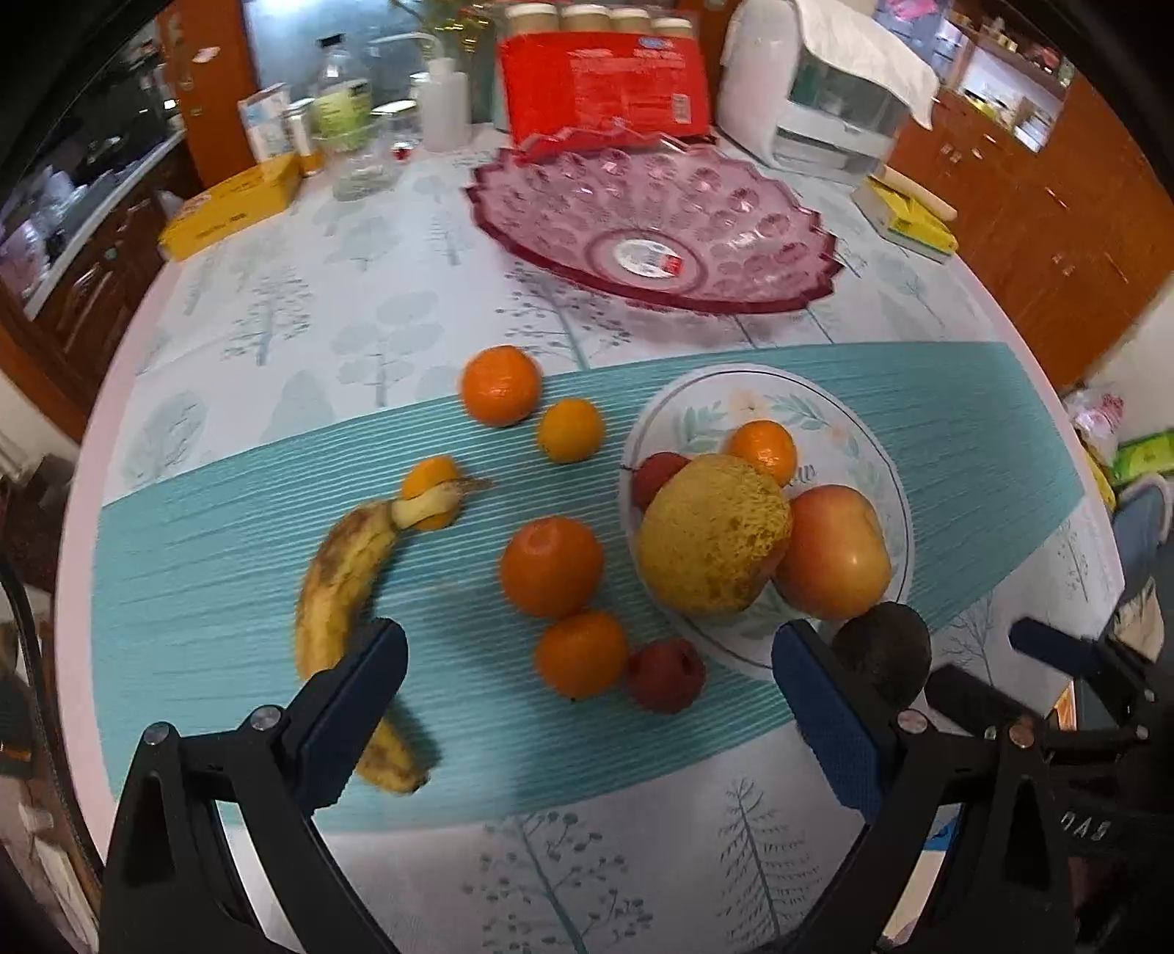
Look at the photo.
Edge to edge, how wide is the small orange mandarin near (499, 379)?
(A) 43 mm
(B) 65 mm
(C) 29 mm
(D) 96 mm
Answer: A
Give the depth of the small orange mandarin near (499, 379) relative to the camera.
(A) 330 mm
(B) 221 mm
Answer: B
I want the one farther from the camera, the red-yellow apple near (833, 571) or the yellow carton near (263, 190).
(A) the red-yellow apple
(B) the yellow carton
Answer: B
